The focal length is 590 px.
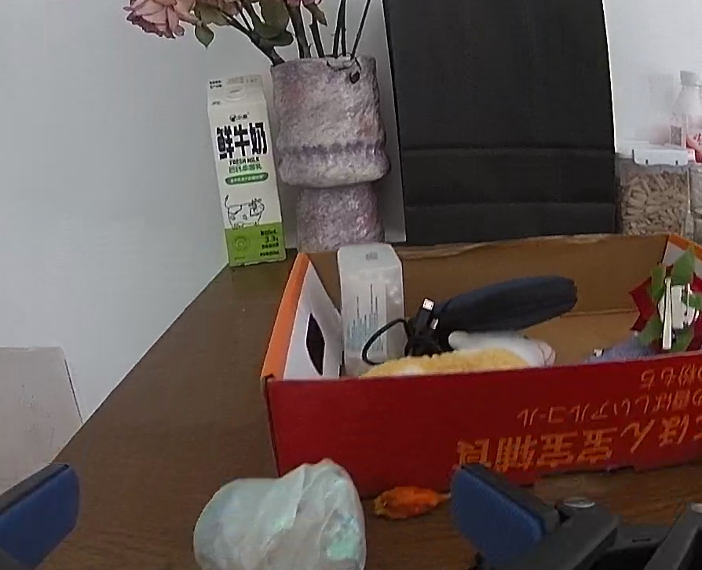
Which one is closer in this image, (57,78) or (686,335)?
(686,335)

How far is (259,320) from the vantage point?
54.6 centimetres

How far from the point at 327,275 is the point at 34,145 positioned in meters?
0.609

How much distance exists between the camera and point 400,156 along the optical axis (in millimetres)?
683

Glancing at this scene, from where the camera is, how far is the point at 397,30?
62.6 centimetres

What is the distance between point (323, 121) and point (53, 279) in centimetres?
54.1

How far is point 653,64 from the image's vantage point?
69.5 centimetres

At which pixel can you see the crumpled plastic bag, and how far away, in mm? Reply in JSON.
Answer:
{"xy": [281, 537], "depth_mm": 199}

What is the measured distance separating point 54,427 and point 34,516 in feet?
3.323

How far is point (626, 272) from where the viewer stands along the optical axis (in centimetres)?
48.2

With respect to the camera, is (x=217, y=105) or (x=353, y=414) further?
(x=217, y=105)

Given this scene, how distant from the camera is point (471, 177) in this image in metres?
0.661

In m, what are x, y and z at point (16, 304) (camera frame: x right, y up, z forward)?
(-0.576, -0.027, 0.899)

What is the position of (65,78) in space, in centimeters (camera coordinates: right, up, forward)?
(-41.7, 31.9, 77.1)

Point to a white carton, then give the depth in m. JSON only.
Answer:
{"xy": [370, 301], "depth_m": 0.386}

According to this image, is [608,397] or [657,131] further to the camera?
[657,131]

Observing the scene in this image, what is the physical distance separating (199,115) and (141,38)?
0.145 metres

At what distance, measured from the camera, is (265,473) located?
12.42 inches

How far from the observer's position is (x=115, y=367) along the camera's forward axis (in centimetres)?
91.8
